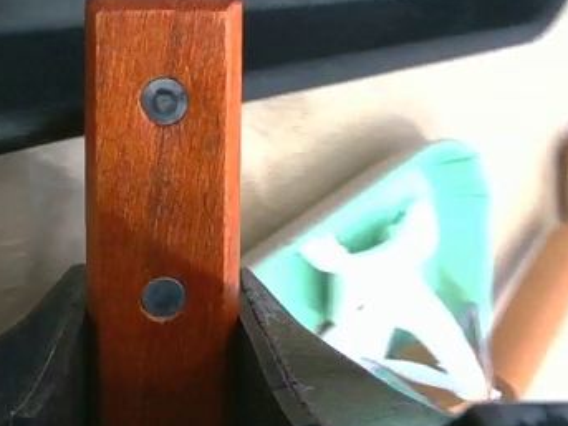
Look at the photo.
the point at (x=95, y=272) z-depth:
4.0 inches
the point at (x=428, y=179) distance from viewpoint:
9.7 inches
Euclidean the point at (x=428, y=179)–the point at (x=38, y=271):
5.6 inches
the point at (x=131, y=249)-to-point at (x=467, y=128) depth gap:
6.9 inches
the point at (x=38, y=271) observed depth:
5.7 inches
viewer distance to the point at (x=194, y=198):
4.0 inches
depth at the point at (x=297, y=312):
8.0 inches
